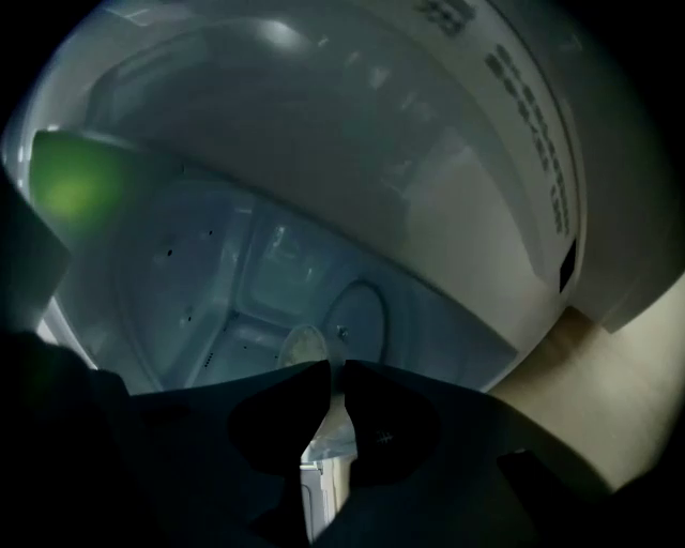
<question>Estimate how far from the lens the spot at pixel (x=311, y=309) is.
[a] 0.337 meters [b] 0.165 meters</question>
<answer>[a] 0.337 meters</answer>
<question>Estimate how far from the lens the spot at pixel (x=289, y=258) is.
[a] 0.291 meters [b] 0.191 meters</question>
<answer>[a] 0.291 meters</answer>
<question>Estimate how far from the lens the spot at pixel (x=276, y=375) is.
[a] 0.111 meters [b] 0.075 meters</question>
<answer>[b] 0.075 meters</answer>
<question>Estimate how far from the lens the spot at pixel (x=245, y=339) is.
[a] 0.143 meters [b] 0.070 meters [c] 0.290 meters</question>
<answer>[c] 0.290 meters</answer>
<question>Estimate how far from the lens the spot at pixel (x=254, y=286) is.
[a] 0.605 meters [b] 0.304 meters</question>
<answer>[b] 0.304 meters</answer>
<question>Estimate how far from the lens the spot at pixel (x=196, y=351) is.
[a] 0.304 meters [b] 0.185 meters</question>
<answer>[b] 0.185 meters</answer>
